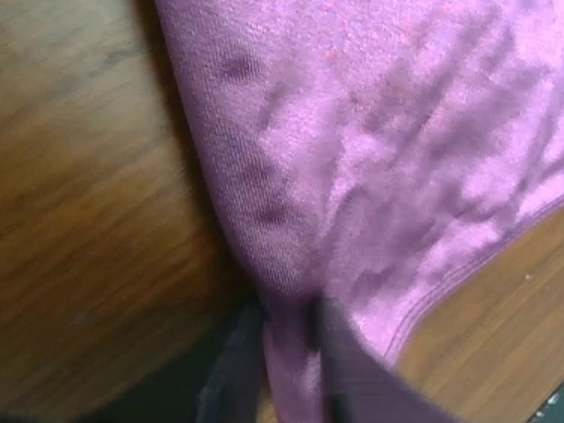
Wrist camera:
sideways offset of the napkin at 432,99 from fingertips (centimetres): right 4
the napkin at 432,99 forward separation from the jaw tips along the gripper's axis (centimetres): 5
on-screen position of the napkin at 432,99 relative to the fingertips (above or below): above
